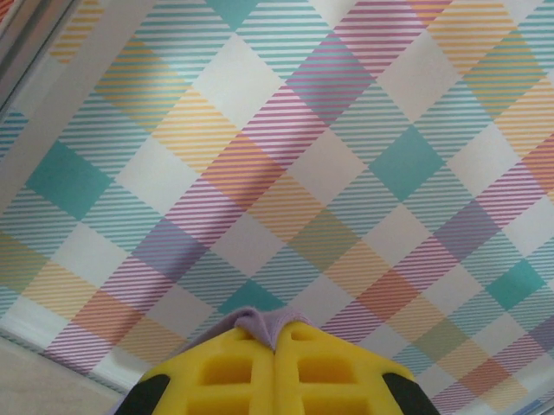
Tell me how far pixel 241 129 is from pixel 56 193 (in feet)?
0.921

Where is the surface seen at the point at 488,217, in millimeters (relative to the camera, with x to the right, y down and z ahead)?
(364, 15, 566)

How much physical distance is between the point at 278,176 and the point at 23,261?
1.362ft

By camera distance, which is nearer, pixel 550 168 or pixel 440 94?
pixel 440 94

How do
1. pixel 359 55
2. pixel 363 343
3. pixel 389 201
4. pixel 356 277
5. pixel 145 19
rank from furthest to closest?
1. pixel 363 343
2. pixel 356 277
3. pixel 389 201
4. pixel 359 55
5. pixel 145 19

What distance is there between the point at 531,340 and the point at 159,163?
805 mm

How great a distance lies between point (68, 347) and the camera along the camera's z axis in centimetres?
59.5

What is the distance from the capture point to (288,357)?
2.72 inches

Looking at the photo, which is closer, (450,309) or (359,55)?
(359,55)

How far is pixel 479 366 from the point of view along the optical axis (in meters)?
0.718

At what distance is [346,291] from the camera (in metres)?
0.603

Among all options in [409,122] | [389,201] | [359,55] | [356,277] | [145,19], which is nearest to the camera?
[145,19]

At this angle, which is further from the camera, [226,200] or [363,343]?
[363,343]

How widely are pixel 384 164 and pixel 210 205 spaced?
10.59 inches

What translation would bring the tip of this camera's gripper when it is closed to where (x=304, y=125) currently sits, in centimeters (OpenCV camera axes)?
(4.4, -15.2, 38.4)

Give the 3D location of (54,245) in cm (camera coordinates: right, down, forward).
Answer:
(-33.4, 5.6, 51.6)

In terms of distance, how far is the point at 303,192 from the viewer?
0.518 m

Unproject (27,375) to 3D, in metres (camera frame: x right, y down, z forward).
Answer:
(-0.393, 0.268, 0.540)

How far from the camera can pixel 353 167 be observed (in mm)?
509

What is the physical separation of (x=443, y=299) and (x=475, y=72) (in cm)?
39.8

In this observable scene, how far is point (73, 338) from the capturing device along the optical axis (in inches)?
23.15

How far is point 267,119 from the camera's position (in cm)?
46.9

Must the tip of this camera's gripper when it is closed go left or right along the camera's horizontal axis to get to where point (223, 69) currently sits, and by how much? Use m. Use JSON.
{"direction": "left", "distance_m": 0.063}

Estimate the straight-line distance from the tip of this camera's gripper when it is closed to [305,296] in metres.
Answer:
0.524

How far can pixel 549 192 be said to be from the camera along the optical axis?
55.6 centimetres

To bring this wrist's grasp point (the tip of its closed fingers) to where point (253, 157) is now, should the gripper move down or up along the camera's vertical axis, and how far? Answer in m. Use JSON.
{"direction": "up", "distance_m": 0.108}

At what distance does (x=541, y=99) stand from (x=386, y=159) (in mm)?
238
